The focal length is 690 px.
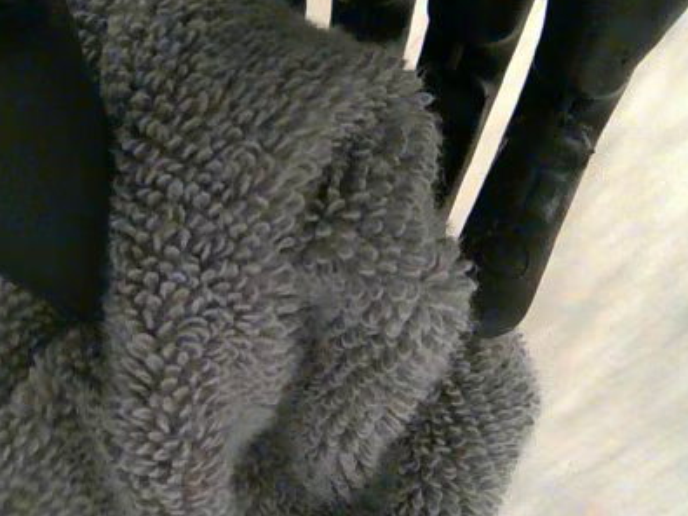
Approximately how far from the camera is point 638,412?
54.7cm

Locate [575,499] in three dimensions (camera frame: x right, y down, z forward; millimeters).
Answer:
(180, 189, 542)

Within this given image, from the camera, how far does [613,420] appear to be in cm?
55.0

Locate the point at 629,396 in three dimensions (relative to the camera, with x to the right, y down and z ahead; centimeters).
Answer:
(22.1, 10.9, 55.2)

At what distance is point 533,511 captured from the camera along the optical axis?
1.802 feet

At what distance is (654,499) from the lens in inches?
20.67

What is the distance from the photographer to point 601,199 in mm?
604

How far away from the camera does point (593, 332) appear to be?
575 mm

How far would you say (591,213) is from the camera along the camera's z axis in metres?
0.60

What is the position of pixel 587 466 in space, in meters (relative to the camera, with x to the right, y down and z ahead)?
(0.190, 0.164, 0.547)

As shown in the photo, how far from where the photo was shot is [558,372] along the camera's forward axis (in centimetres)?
57.5

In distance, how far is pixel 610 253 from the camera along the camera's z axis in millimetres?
589
